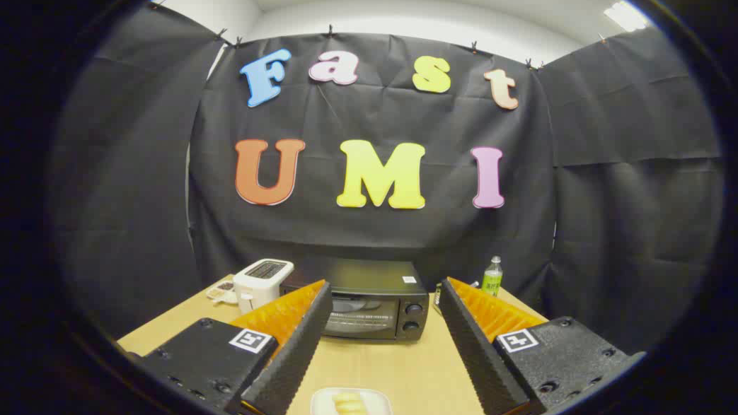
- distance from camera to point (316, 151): 907 mm.
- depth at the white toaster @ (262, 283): 485 mm.
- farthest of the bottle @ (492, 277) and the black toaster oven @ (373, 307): The bottle.
